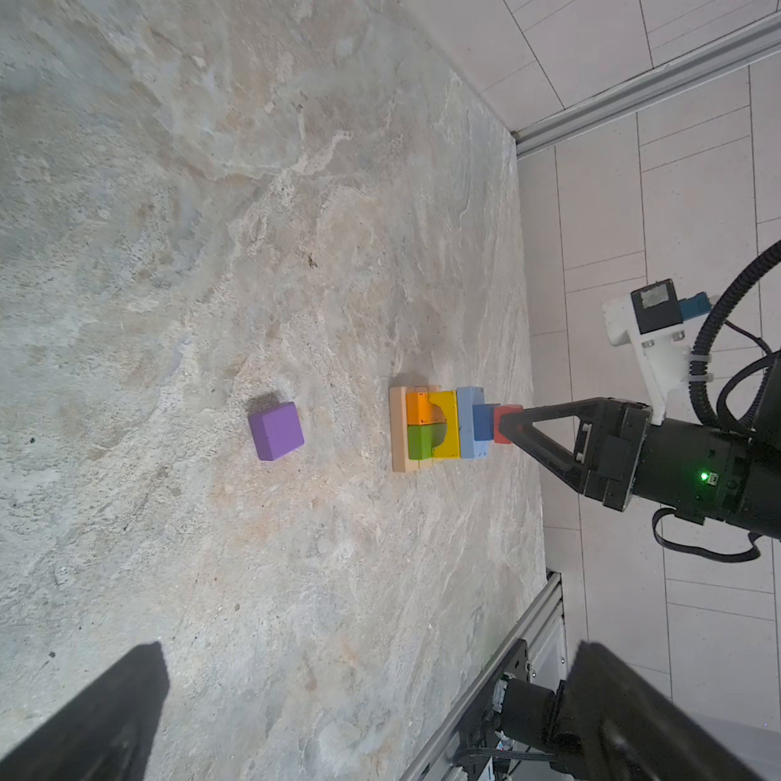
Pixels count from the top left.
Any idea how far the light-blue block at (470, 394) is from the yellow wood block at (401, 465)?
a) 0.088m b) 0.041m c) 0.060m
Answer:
a)
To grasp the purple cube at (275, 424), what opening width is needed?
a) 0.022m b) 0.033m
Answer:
b)
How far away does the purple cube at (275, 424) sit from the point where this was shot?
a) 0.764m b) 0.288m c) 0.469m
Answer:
b)
